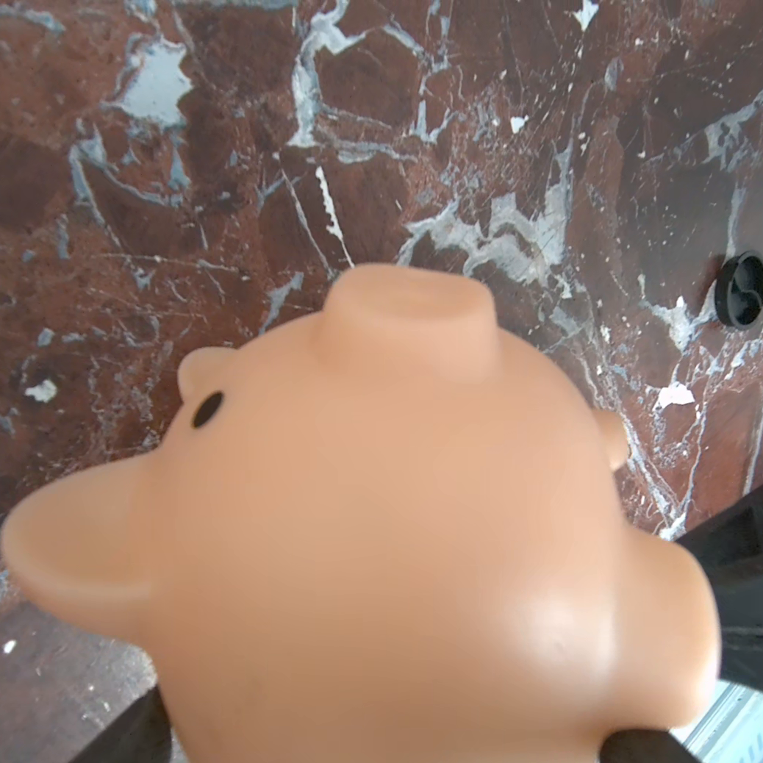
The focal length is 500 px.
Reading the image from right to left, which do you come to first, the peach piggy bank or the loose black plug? the loose black plug
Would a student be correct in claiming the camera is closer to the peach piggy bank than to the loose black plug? yes
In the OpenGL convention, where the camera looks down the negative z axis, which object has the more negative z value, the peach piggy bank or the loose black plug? the loose black plug
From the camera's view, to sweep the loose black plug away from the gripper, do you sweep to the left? no
